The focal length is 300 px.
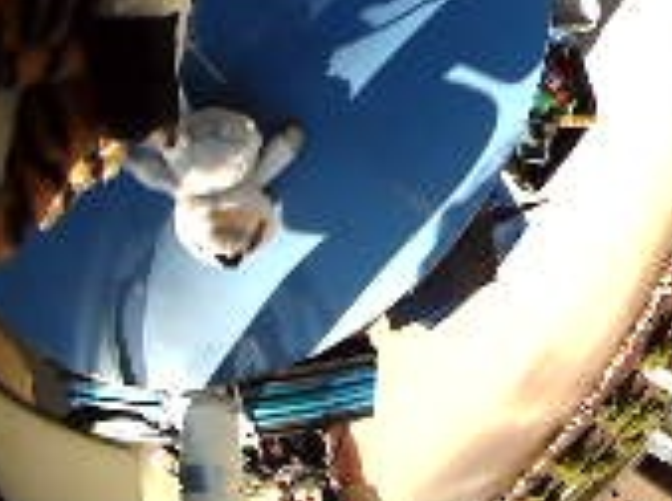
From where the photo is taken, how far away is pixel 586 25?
40.3 centimetres

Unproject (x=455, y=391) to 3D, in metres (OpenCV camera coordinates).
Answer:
(0.739, 1.006, 1.924)

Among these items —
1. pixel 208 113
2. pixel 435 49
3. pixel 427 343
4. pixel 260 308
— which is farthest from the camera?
pixel 427 343

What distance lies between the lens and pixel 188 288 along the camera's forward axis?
0.343 m

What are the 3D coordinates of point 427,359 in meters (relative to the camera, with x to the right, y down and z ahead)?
(0.491, 0.653, 1.703)

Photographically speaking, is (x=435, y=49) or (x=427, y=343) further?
(x=427, y=343)

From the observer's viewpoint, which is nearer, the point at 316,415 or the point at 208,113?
the point at 208,113

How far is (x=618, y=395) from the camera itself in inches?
122.50

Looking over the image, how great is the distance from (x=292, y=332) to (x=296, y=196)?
0.175 m

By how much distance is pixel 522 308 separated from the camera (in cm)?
174.6

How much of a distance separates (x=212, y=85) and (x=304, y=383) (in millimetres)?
438

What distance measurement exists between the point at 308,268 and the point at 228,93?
0.660ft

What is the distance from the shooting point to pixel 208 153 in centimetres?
22.5

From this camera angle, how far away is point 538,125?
0.843 m

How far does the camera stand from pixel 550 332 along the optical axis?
77.70 inches

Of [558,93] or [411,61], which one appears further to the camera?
[558,93]

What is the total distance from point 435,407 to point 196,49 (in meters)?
2.261

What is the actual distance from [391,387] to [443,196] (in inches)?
64.77

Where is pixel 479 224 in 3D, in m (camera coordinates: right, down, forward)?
(0.363, -0.056, 0.715)

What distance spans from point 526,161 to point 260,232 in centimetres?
100.3

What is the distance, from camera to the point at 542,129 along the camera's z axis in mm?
841

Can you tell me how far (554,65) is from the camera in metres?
0.747

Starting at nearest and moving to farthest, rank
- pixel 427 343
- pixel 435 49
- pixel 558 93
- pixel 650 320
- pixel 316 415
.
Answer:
pixel 435 49 < pixel 316 415 < pixel 558 93 < pixel 427 343 < pixel 650 320
